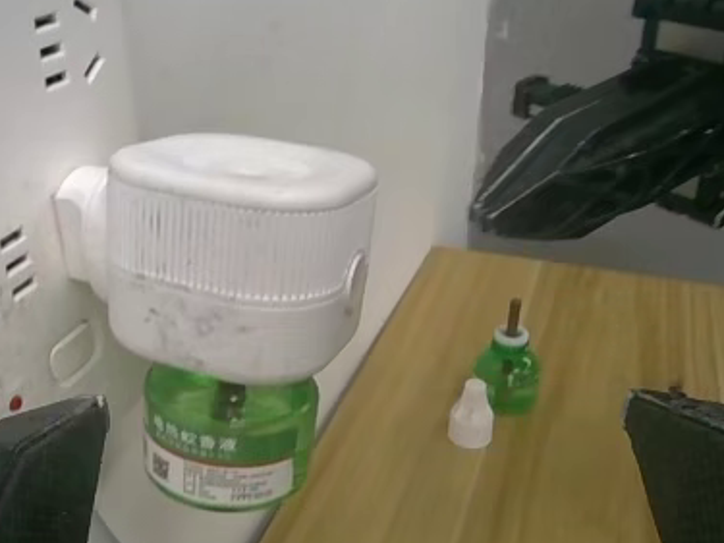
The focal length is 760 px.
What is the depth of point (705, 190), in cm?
20.4
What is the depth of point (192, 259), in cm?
16.5
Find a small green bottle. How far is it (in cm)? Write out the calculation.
Position in the image: (506, 364)
Opposite edges: (476, 369), (533, 352)
Span in pixels = sqrt((533 - 476)^2 + (369 - 352)^2) = 59 px
Actual span: about 3.7 cm
Distance = focal length * actual span / span in pixels = 760 * 3.7 / 59 = 47.7 cm
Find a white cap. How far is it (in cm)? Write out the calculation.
Position in the image: (472, 418)
Opposite edges: (471, 379), (471, 447)
Span in pixels = 447 - 379 = 68 px
Actual span: about 4.1 cm
Distance = focal length * actual span / span in pixels = 760 * 4.1 / 68 = 45.8 cm
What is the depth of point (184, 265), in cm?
16.6
